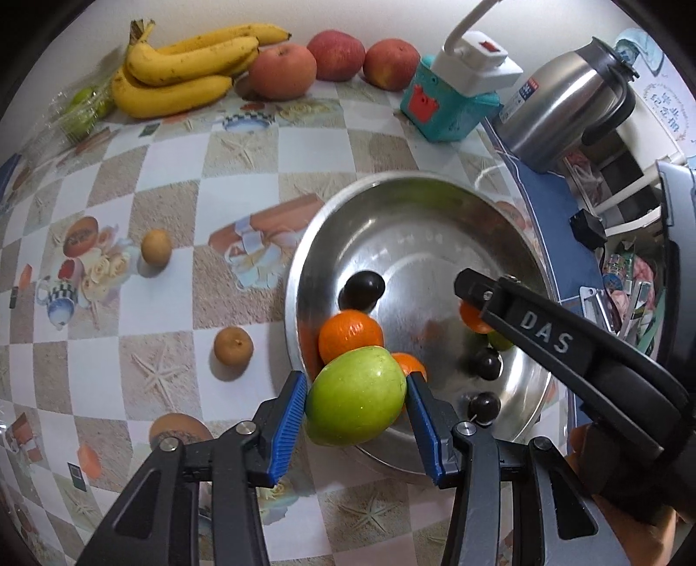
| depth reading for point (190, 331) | 15.7 centimetres. |
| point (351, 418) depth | 9.7 centimetres. |
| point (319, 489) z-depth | 15.3 centimetres. |
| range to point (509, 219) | 20.8 centimetres. |
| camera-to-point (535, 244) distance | 25.7 centimetres. |
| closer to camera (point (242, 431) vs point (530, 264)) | Point (242, 431). |
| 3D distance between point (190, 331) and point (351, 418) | 12.8 centimetres. |
